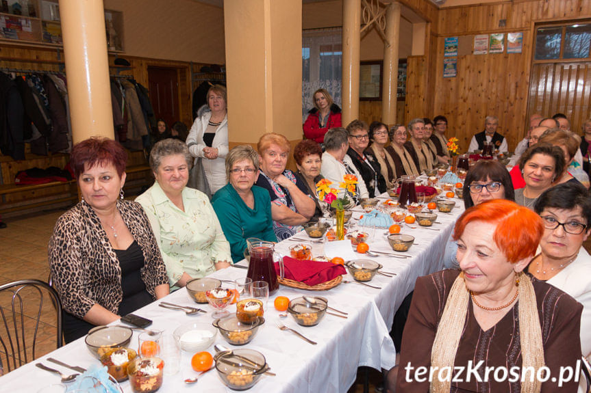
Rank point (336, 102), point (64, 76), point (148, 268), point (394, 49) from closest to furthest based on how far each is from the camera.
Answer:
point (148, 268) < point (64, 76) < point (394, 49) < point (336, 102)

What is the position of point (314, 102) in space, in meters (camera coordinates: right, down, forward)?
(0.24, -1.17, 5.21)

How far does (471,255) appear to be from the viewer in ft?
4.04

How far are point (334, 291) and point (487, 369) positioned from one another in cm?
61

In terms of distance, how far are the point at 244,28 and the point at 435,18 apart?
5.39m

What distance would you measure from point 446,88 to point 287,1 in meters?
5.21

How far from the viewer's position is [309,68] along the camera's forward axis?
8.91m

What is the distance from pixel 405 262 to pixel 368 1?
5.40m

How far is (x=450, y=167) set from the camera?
4.73 m

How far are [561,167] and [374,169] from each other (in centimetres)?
199

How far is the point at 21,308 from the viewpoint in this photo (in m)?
1.55

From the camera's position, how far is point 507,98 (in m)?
7.79

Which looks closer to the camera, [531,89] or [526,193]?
[526,193]

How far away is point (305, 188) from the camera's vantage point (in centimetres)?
317

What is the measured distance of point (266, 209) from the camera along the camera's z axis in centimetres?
261

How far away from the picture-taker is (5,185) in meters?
5.72

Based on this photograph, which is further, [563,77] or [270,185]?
[563,77]

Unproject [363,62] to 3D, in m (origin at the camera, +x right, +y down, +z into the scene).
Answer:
(1.37, -2.68, 8.39)

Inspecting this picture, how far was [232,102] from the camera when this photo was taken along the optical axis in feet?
13.5

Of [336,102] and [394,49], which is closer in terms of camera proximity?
[394,49]

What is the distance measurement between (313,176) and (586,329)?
212cm

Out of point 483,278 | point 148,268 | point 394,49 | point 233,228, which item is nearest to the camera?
point 483,278

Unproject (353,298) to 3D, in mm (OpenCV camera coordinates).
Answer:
(222, 393, 1617)
